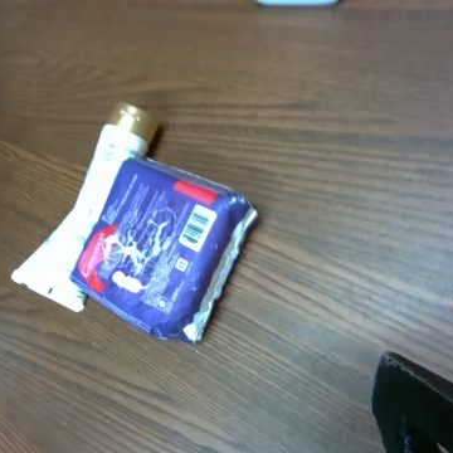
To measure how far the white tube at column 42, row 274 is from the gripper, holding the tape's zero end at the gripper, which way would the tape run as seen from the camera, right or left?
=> left
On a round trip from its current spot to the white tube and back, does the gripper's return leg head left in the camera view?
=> no
